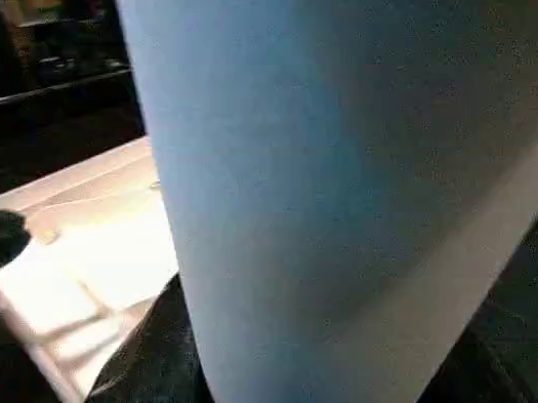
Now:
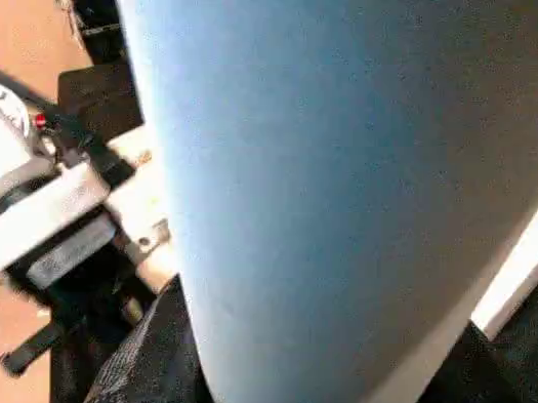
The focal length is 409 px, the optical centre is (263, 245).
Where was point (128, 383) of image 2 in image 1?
on the gripper
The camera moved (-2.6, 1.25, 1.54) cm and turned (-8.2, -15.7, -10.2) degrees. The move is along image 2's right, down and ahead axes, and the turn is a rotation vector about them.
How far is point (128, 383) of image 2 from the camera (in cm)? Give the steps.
In image 1: it moves with the camera, so can't triangulate
Depth ≈ 6.8 cm
